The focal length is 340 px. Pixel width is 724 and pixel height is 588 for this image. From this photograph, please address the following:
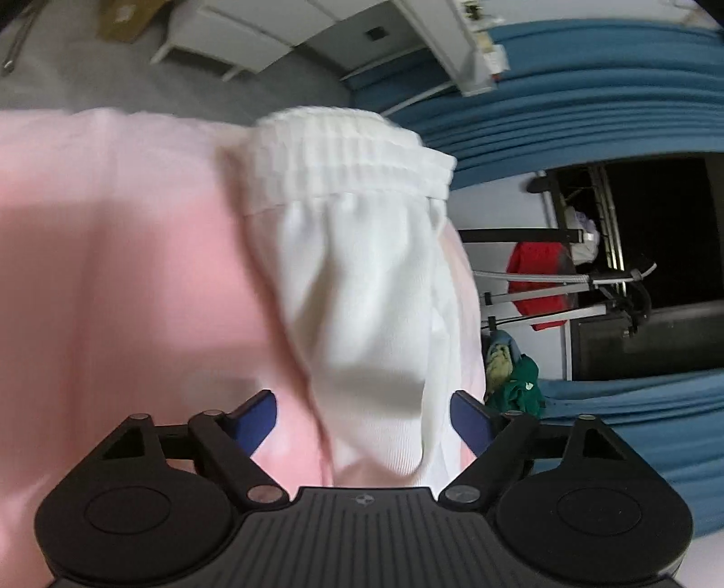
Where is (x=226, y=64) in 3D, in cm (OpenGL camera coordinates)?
(-51.3, 93.0, -91.3)

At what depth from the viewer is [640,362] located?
140.0 cm

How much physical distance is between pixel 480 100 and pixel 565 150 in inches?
19.37

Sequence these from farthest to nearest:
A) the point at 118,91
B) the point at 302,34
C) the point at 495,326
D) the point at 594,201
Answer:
the point at 594,201 → the point at 495,326 → the point at 302,34 → the point at 118,91

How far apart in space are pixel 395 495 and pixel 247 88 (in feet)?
4.528

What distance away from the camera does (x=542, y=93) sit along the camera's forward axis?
4.082ft

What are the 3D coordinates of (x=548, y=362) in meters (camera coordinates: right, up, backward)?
(0.959, -0.246, -1.552)

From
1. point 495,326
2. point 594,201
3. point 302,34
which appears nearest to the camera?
point 302,34

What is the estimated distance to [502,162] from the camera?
1436 mm

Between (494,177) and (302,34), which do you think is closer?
(302,34)

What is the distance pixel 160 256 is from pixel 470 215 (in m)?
1.708

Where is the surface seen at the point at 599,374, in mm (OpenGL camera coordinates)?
(1318, -334, -1531)

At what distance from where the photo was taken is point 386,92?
1.535 m

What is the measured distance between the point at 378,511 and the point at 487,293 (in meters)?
1.343

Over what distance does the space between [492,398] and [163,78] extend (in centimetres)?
164.9

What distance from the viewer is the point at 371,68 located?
4.939ft

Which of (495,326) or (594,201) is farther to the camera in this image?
(594,201)

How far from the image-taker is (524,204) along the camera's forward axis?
1510mm

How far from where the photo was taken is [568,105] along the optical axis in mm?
1206

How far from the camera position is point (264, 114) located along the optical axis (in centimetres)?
108.2

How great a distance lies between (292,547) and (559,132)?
5.954ft

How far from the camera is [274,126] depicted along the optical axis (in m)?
0.160

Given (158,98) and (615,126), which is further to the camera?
(615,126)
